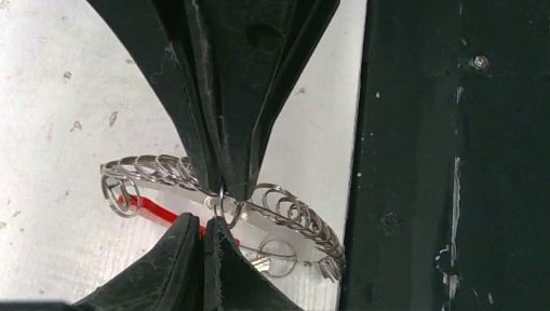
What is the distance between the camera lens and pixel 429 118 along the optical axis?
12.73 inches

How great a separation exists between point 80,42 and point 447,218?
10.49 inches

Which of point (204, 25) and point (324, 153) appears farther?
point (324, 153)

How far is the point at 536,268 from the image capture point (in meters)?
0.301

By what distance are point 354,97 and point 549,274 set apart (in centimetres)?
16.0

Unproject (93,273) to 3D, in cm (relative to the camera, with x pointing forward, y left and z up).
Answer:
(26.6, 10.8, -7.0)

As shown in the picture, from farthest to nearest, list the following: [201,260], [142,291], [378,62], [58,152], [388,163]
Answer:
1. [378,62]
2. [388,163]
3. [58,152]
4. [201,260]
5. [142,291]

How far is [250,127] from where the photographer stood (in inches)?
5.13

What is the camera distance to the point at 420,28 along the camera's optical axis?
343 mm

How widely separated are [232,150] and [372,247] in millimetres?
180

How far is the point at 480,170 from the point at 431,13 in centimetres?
11.6

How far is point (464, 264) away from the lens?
0.972 ft

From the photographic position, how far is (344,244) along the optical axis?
0.960ft

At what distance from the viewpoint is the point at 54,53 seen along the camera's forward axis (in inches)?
11.92

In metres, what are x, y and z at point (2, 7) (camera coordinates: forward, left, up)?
(0.308, 0.190, 0.104)

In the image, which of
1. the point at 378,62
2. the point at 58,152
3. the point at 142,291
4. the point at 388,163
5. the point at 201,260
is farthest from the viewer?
the point at 378,62

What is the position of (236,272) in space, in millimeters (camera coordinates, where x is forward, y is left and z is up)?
(93, 8, -24)

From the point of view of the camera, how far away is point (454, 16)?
1.144ft

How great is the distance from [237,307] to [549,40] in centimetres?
35.4

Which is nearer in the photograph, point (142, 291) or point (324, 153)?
point (142, 291)

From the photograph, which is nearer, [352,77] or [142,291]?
[142,291]

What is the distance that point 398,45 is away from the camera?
337 mm
